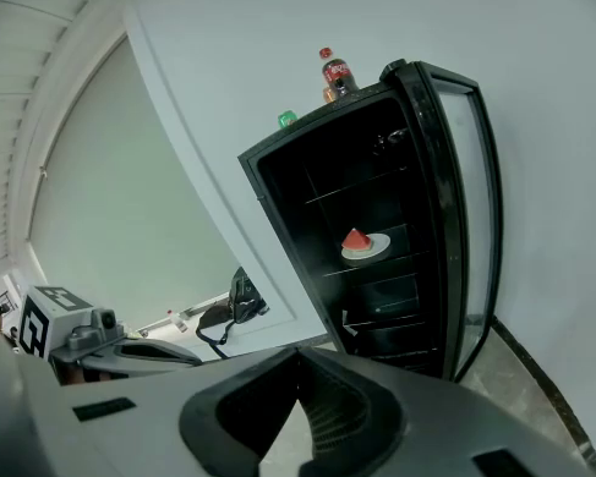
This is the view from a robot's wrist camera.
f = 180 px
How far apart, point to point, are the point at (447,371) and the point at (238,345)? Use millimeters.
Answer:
I'd say 1263mm.
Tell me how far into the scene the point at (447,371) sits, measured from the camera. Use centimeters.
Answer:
Its depth is about 44.0cm.
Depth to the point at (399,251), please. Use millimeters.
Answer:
Its depth is about 712mm.
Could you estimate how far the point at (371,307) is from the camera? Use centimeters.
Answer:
The point at (371,307) sits about 84.2cm away.
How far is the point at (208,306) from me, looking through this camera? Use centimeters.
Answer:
Depth: 118.9cm.
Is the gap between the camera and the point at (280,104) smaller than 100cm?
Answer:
yes
